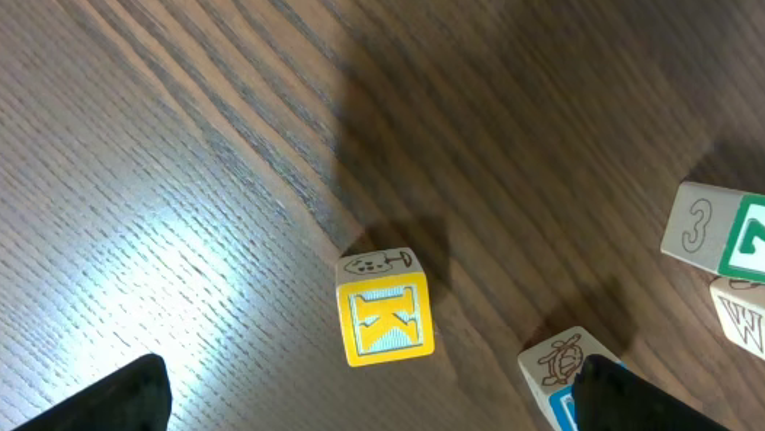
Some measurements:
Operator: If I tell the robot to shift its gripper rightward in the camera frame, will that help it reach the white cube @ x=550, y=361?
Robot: yes
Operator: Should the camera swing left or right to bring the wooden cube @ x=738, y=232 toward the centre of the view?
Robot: right
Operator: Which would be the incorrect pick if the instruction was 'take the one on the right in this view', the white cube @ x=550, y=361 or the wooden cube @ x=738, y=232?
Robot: the white cube
